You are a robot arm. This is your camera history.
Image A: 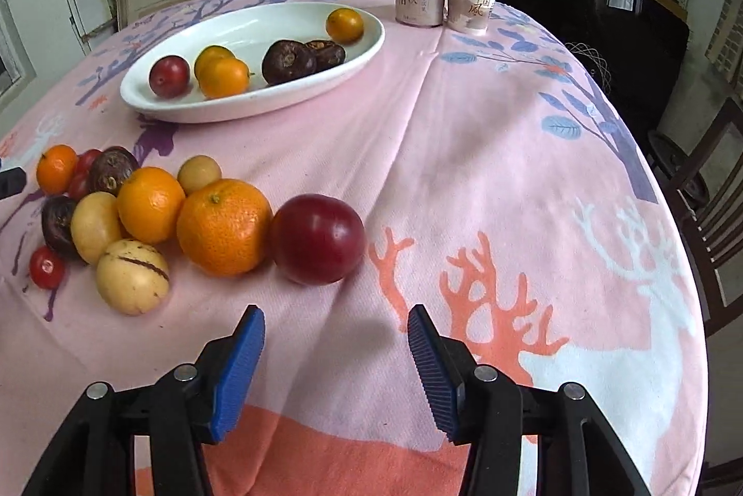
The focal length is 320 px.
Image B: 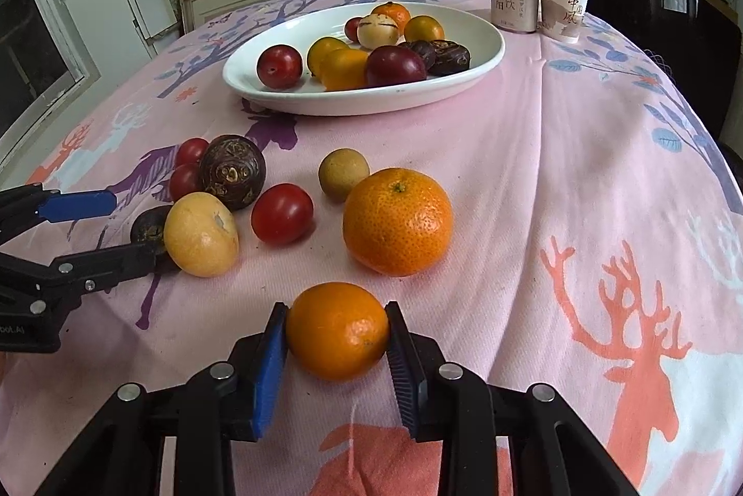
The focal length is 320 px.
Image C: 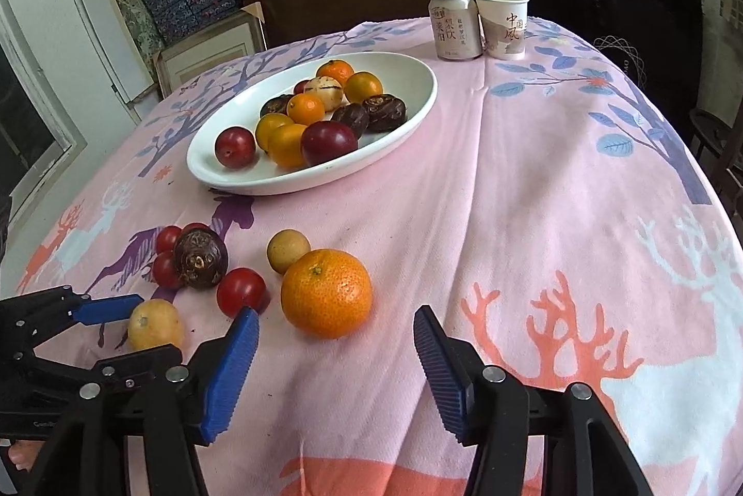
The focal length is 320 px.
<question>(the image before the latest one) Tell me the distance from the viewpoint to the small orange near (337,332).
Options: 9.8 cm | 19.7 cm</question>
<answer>9.8 cm</answer>
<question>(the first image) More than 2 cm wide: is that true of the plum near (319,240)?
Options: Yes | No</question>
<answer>Yes</answer>
